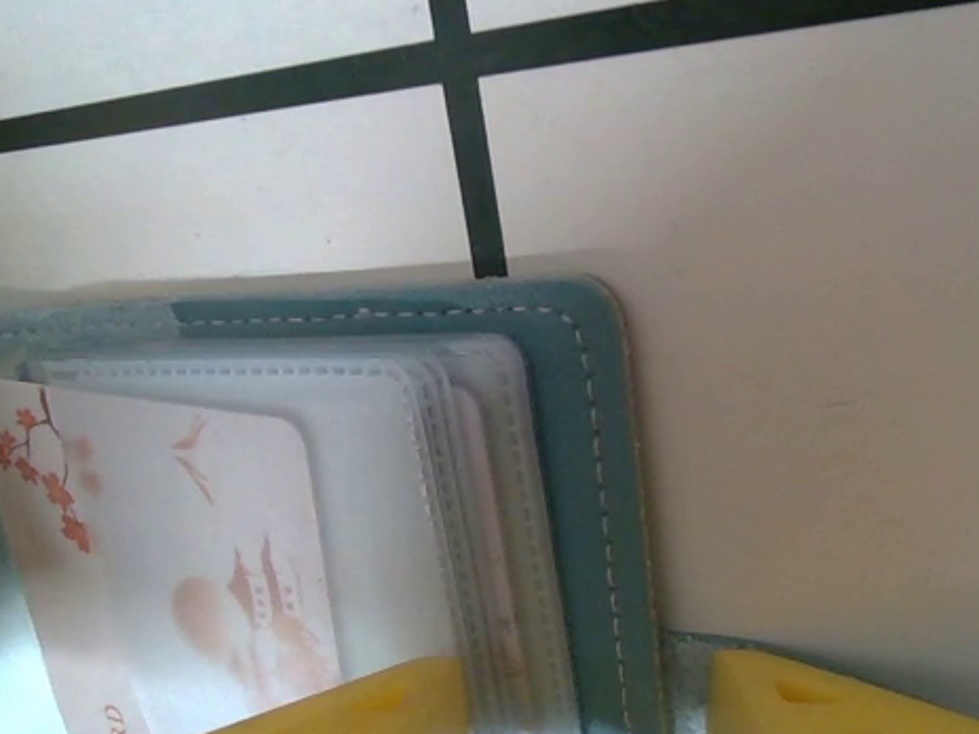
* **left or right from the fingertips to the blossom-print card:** Left.
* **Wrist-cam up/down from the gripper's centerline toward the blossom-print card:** Up.
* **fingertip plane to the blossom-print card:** 0.016 m.
